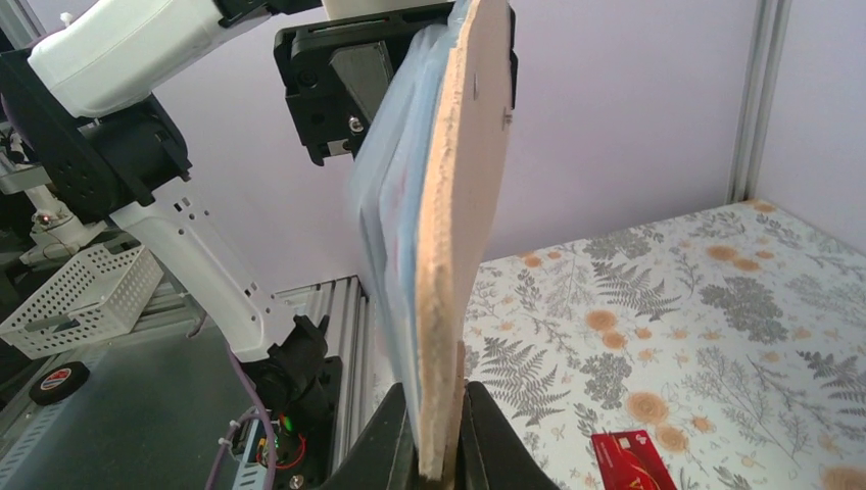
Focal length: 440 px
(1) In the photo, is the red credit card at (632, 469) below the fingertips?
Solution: yes
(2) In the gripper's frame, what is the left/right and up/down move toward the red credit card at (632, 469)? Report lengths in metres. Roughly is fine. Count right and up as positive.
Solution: 0.19, -0.31
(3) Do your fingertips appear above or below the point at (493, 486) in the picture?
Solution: above
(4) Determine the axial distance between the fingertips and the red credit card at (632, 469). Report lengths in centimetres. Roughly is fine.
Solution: 23
